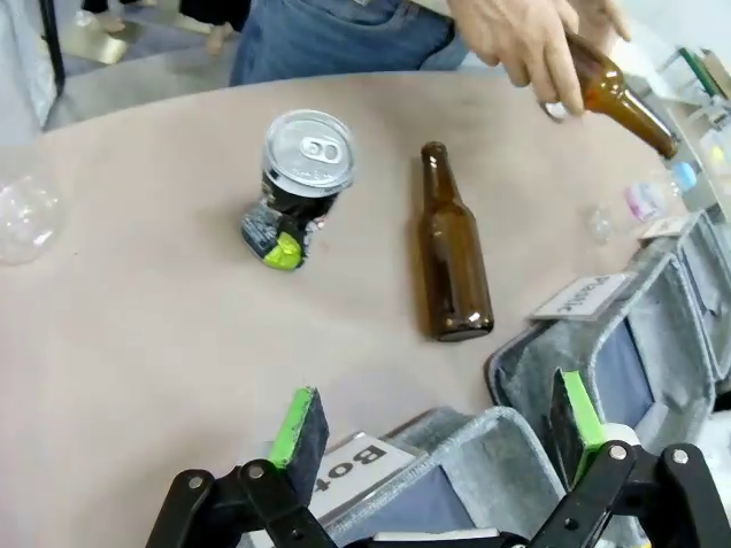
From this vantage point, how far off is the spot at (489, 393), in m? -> About 0.363 m from the camera.
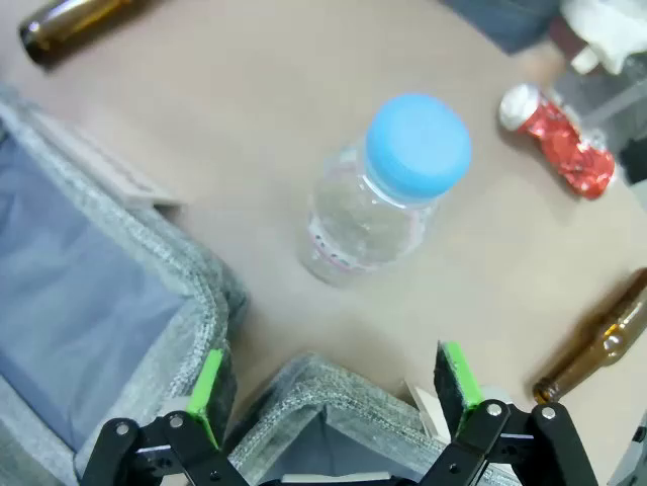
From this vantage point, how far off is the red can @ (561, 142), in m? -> About 0.256 m from the camera.
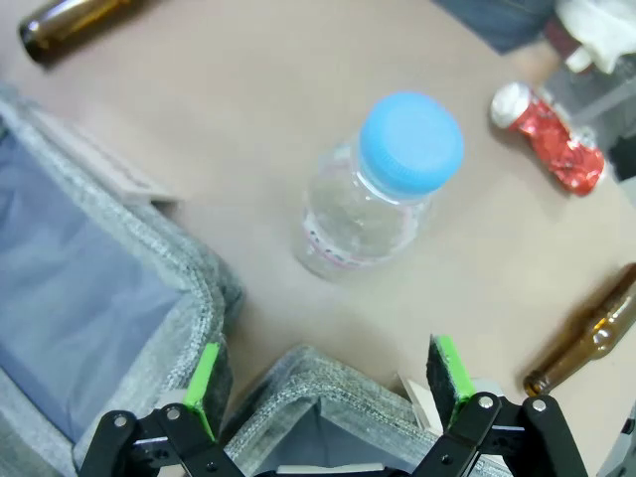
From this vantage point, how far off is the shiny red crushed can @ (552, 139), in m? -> About 0.257 m from the camera.
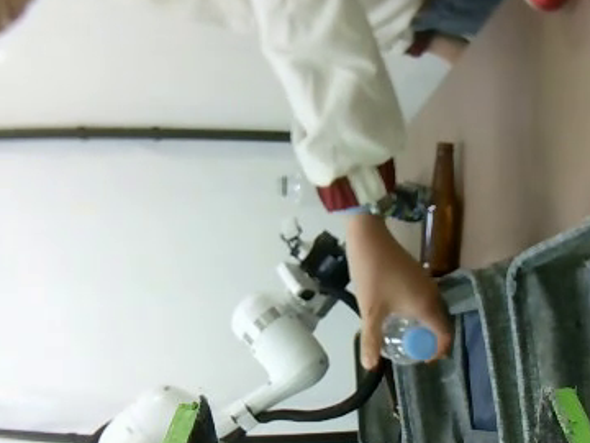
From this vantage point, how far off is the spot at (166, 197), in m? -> About 1.715 m from the camera.
